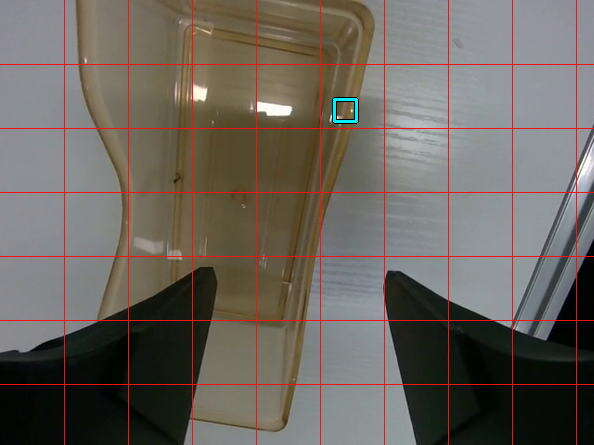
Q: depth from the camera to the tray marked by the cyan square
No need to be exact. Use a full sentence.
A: The range from the camera to the tray marked by the cyan square is 16 centimeters.
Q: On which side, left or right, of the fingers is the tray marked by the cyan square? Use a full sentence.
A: To reach the tray marked by the cyan square, the hand has to go right.
